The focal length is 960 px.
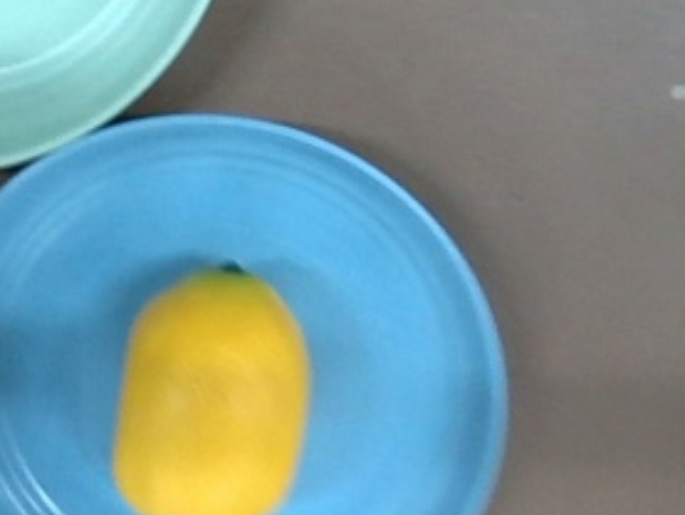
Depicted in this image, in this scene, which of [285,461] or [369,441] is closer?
[285,461]

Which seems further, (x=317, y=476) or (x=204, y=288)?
(x=317, y=476)

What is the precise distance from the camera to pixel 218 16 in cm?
31.4

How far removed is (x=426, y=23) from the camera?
31.5 centimetres

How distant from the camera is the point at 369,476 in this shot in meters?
0.34

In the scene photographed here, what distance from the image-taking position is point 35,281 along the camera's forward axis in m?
0.32

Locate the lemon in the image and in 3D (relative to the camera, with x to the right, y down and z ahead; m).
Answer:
[213,404], at (-0.038, 0.043, 0.279)

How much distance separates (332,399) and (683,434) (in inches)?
5.07

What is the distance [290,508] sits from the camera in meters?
0.34

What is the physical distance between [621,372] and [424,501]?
3.31 inches

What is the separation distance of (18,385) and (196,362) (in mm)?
89

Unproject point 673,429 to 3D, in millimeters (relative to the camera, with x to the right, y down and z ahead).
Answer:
(120, 62, 349)

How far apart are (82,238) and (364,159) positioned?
0.10 metres

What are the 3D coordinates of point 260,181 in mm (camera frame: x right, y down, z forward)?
(-27, -25, 312)

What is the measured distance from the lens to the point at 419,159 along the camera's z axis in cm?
32.5

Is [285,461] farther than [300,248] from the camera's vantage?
No

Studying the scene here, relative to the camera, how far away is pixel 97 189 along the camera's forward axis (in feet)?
1.02

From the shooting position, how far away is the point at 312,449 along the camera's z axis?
338 mm
